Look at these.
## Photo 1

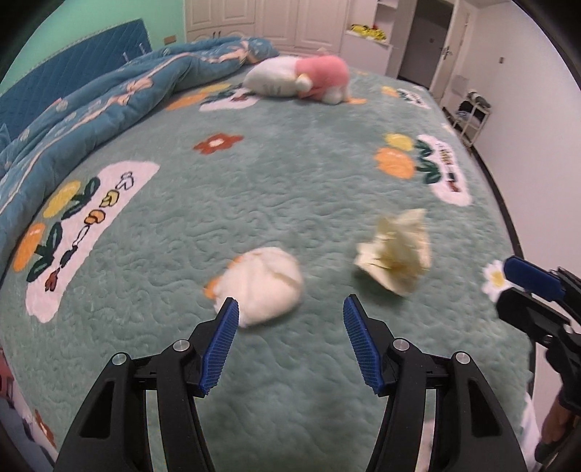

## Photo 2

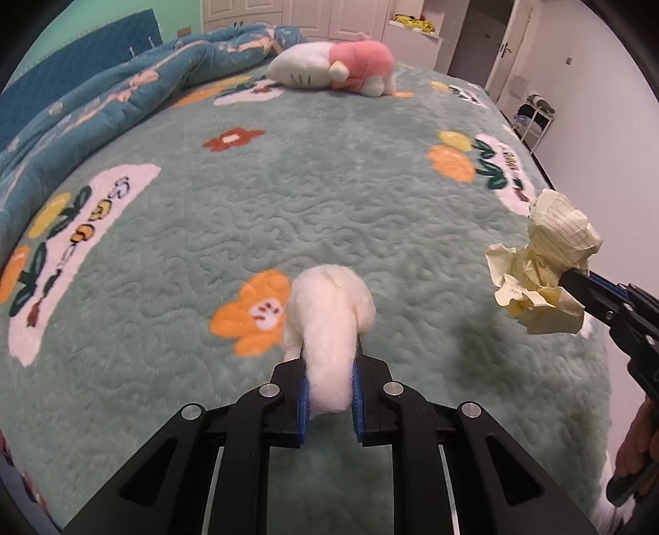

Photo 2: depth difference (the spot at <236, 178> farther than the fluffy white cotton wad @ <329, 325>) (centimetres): 15
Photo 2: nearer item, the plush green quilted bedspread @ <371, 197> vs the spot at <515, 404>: spot at <515, 404>
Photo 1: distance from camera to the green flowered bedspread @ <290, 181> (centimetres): 29
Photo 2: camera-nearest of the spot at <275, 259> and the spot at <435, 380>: spot at <435, 380>
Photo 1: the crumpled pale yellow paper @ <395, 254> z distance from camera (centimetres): 18
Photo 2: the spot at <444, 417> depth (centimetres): 7
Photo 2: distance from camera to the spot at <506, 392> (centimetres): 15
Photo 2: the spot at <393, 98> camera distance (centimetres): 41
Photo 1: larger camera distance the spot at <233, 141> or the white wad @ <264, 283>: spot at <233, 141>
